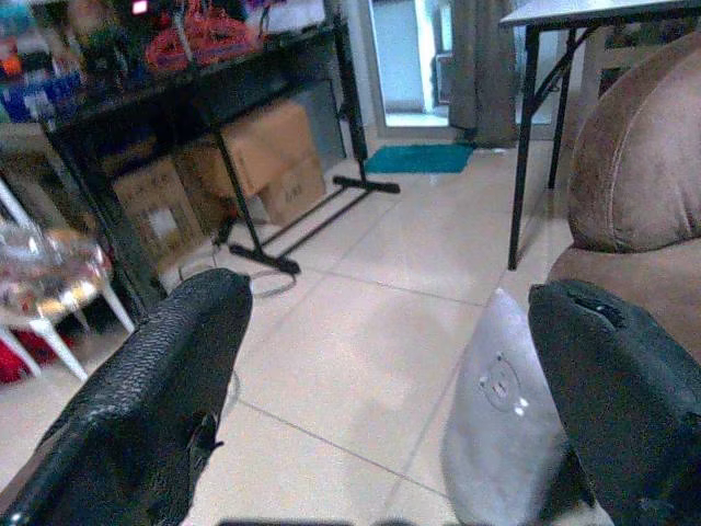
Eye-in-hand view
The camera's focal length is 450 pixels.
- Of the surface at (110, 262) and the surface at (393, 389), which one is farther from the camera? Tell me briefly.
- The surface at (110, 262) is the more distant one.
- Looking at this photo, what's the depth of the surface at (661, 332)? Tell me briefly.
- I'd say 7.2 cm.
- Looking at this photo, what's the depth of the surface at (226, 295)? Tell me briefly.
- 8.1 cm.
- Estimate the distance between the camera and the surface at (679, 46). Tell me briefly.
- About 72.9 cm.
